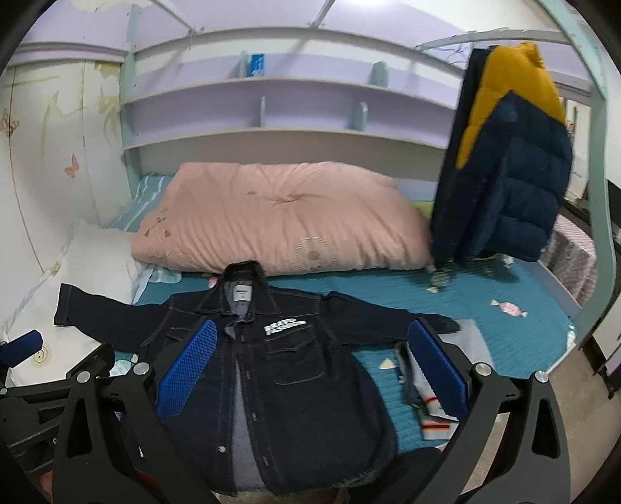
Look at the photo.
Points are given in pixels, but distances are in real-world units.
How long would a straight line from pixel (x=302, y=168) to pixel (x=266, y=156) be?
around 27.6 centimeters
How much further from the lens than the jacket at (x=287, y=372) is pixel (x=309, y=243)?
around 19.9 centimeters
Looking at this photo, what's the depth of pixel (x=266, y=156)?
around 105.9 centimeters
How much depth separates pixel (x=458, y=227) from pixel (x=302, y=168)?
around 32.1 centimeters
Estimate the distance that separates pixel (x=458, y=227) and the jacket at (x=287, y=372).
around 57.2 centimeters
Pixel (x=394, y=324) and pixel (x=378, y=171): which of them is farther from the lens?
pixel (x=378, y=171)
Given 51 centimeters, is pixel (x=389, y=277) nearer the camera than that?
no
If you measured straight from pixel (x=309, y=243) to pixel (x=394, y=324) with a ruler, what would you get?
around 31.9 centimeters
